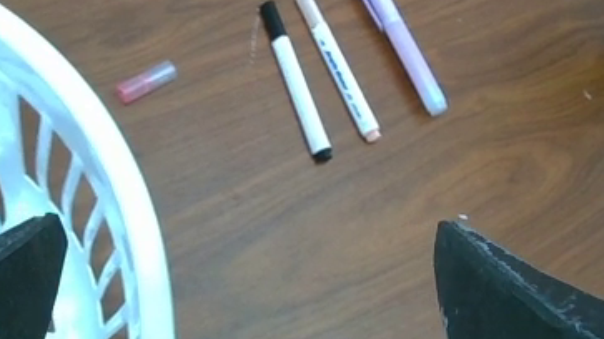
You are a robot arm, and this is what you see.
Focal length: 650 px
> Which way must the black cap seen at column 273, row 22 move to reach the pink pen cap seen at column 143, row 83, left or right?
Left
> Is the pink pen cap seen at column 143, row 83 on the right-hand or left-hand side of the white pen seen at column 335, row 62 in this picture?
Left
> do the fingertips undershoot the white pen seen at column 335, row 62 when the gripper goes 20 inches forward?
Nope
> Would advancing the gripper 20 inches along its pointing direction leave the fingertips short of the point level with the black cap seen at column 273, row 22?
Nope
